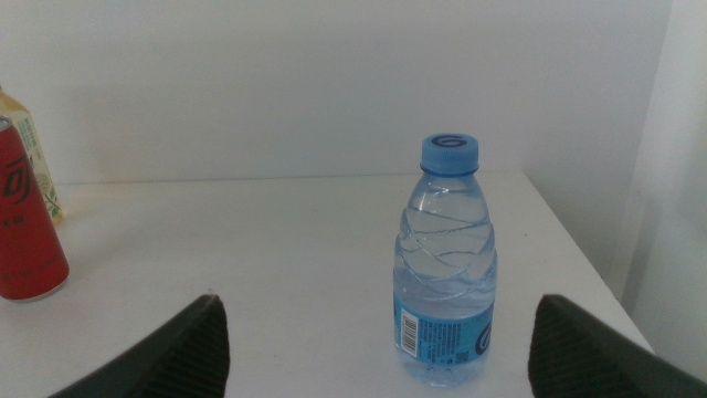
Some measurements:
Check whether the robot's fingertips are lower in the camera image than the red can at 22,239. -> Yes
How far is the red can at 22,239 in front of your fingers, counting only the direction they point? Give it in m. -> 0.274 m
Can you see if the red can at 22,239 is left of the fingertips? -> Yes
